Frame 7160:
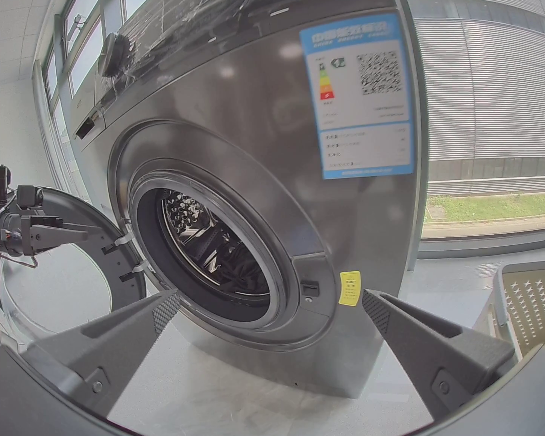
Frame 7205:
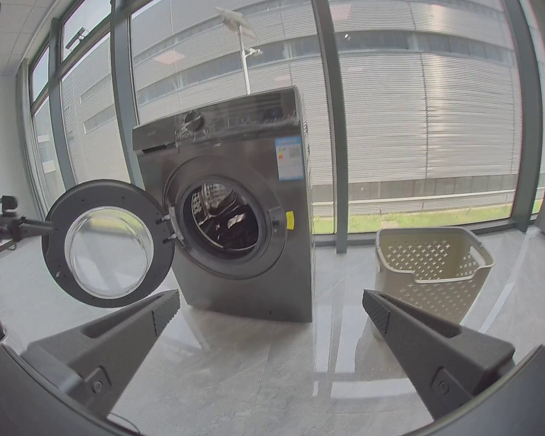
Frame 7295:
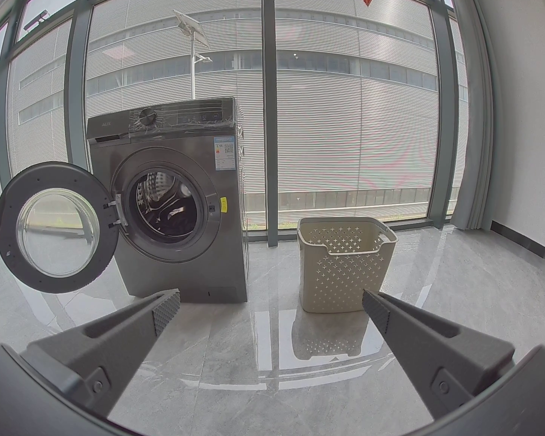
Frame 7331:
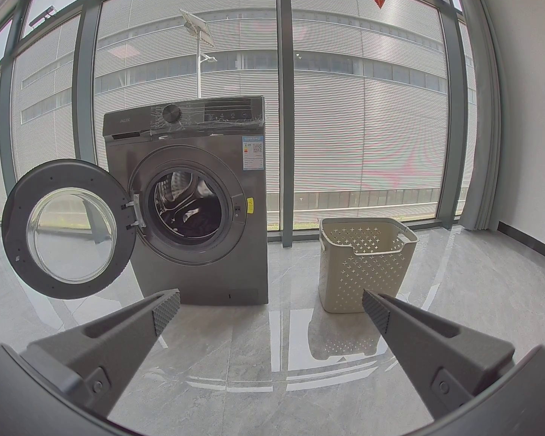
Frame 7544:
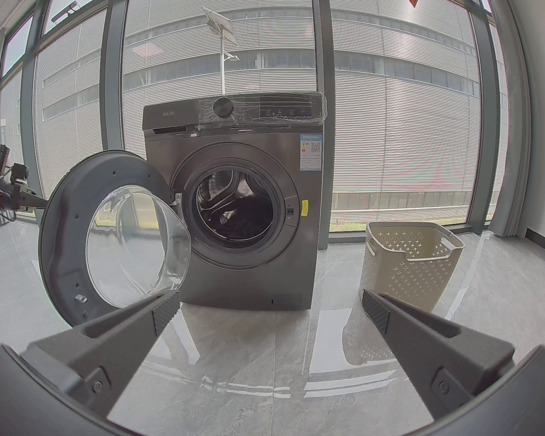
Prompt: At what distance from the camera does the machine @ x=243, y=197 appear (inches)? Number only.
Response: 26.9

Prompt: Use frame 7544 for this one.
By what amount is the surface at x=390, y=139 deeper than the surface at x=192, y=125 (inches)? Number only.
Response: 22.5

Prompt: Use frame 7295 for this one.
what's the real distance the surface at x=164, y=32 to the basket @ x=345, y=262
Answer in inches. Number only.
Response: 67.1

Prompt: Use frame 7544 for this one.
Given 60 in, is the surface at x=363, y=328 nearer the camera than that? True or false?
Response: true

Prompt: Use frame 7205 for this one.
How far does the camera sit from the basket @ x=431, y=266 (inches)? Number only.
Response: 25.8

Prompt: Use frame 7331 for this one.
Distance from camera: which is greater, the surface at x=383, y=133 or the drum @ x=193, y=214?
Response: surface at x=383, y=133

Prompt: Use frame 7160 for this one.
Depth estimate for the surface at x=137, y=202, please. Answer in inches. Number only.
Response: 11.4

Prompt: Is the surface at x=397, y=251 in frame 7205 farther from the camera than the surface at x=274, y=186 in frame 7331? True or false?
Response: false

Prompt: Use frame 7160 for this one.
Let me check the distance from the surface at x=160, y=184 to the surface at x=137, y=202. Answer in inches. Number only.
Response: 3.9

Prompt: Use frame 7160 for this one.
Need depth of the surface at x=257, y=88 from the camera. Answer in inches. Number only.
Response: 5.0

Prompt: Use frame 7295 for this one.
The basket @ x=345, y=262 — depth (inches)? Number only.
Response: 26.9

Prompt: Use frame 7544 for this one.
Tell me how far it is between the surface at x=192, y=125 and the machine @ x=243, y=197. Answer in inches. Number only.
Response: 11.6

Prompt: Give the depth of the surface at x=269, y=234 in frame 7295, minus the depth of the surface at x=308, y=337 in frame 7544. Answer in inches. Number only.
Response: 23.9

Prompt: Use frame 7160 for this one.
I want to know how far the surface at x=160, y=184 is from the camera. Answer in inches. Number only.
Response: 9.3

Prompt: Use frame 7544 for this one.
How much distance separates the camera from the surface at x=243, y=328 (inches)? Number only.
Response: 28.7

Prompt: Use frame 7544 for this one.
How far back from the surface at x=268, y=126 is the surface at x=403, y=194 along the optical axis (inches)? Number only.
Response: 28.5

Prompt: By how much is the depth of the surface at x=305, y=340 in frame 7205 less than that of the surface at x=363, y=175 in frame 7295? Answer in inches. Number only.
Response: 24.7

